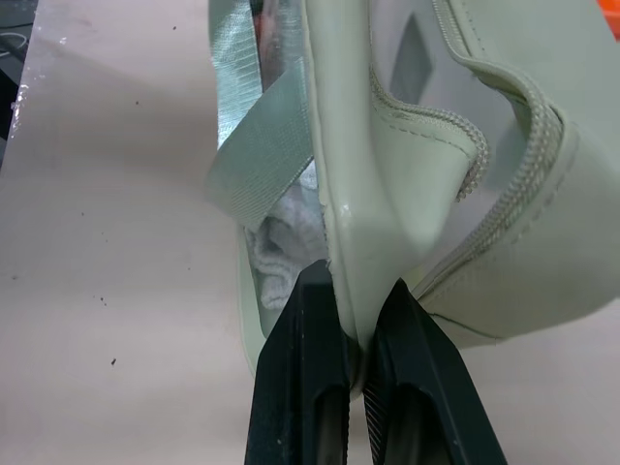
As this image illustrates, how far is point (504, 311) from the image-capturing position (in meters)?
0.094

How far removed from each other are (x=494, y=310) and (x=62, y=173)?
0.806 ft

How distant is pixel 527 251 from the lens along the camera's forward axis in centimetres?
7.8

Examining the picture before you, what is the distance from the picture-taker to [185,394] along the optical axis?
179mm

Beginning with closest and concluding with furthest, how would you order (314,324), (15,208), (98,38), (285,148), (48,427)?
(314,324), (285,148), (48,427), (15,208), (98,38)

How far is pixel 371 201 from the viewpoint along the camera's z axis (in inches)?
2.42

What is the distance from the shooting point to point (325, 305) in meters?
0.067

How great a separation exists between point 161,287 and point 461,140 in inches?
6.87

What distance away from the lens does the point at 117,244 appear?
8.35 inches

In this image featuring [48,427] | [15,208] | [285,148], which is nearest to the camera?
[285,148]

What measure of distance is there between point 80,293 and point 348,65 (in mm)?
190

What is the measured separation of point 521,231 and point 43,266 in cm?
22.3

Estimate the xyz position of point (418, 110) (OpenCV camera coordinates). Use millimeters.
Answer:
(24, -25, 79)

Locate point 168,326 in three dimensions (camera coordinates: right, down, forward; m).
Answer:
(-0.070, 0.048, 0.194)

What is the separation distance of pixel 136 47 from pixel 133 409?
265 mm

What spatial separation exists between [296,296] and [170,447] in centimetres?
14.0

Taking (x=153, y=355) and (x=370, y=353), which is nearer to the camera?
(x=370, y=353)

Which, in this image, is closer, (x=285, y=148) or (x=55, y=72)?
(x=285, y=148)

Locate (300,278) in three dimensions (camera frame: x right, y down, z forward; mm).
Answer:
(-1, 9, 76)

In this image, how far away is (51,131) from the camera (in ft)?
0.814

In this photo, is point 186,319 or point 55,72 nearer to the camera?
point 186,319

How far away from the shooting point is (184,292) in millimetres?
203

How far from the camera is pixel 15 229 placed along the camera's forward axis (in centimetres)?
21.0
